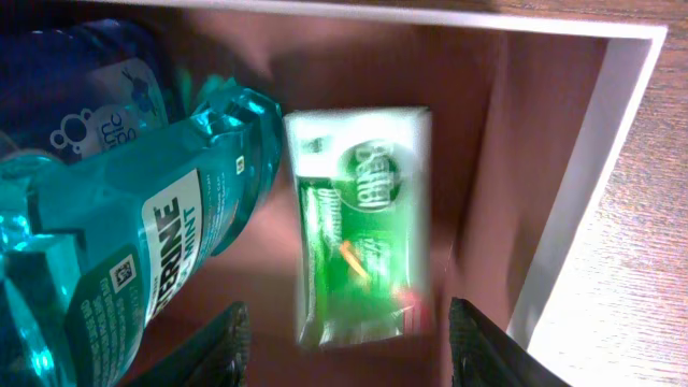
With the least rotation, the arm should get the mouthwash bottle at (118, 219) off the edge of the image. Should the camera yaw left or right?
right
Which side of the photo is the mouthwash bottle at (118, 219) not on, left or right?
right
